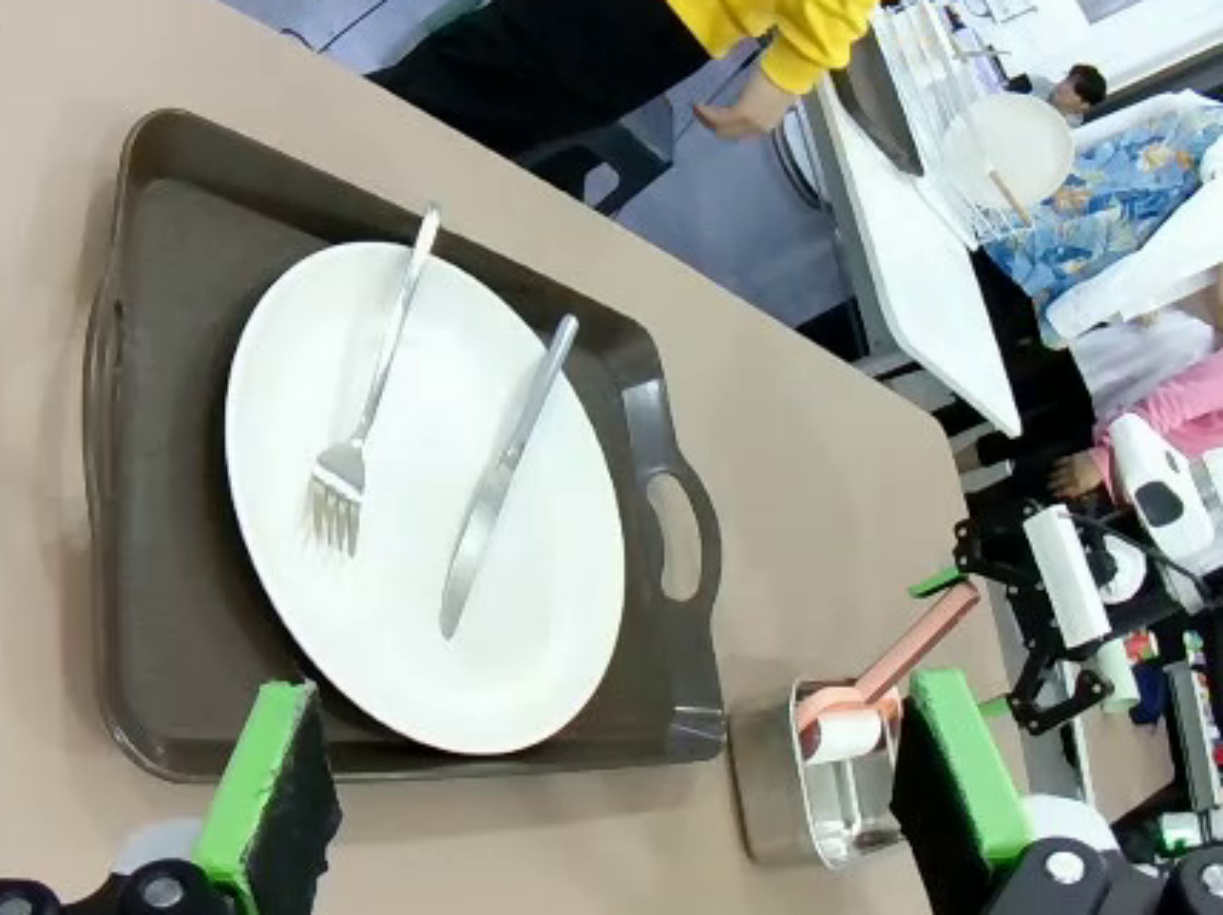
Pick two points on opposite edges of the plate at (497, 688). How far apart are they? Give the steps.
True span ≈ 25.1 cm
Edge pixels: (305, 261), (543, 738)
Span in the image = sqrt((543 - 305)^2 + (738 - 261)^2) = 533 px
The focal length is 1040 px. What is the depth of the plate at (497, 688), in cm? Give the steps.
Distance = focal length * true span / span in the image = 1040 * 25.1 / 533 = 49.0 cm
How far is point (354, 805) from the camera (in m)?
0.408
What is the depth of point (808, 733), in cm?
64.4
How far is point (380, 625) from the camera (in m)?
0.439
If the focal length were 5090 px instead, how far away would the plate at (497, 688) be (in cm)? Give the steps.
Distance = focal length * true span / span in the image = 5090 * 25.1 / 533 = 239.7 cm
